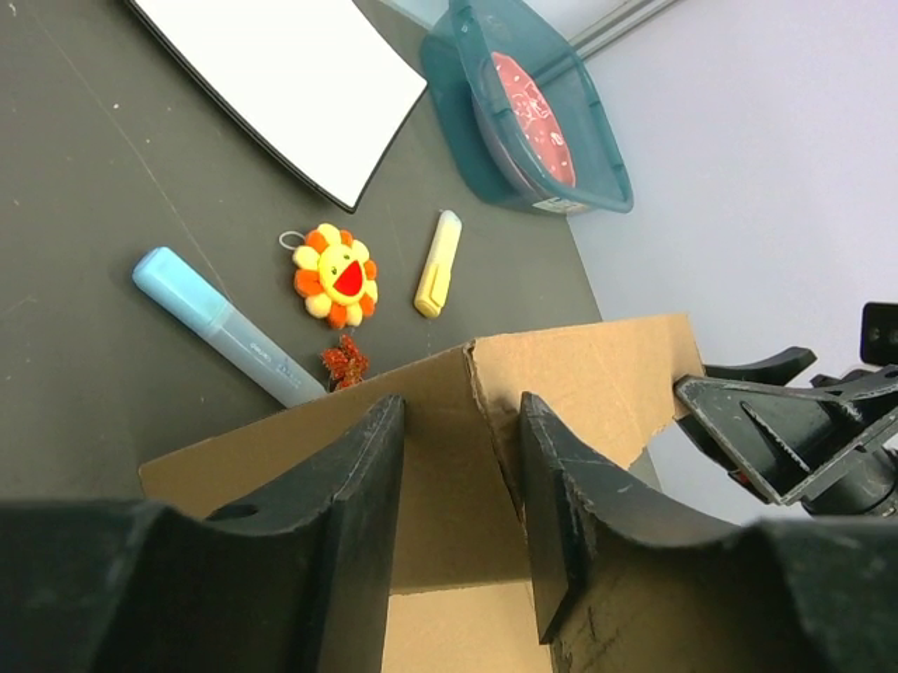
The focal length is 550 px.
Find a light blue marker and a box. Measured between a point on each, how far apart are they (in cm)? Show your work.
Light blue marker: pixel (163, 274), depth ≈ 25.2 cm
Box: pixel (606, 375), depth ≈ 21.4 cm
Difference in the image plane ≈ 19.9 cm
Depth difference = 25.2 − 21.4 = 3.8 cm
Straight-line distance = √(difference in the image plane² + depth difference²) = √(19.9² + 3.8²) = 20.3 cm
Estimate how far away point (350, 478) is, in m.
0.089
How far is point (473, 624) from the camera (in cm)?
36.7
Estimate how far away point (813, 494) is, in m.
0.289
